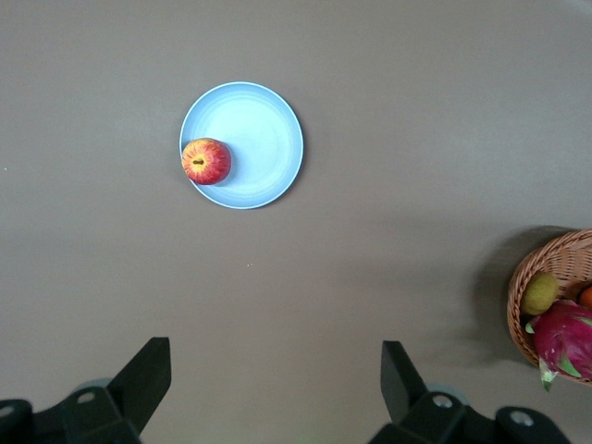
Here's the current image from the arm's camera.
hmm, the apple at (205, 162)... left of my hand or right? From what I can see, left.
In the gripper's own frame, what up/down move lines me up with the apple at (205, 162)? It's 12.5 cm up.
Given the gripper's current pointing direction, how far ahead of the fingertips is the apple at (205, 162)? It's 39.1 cm.
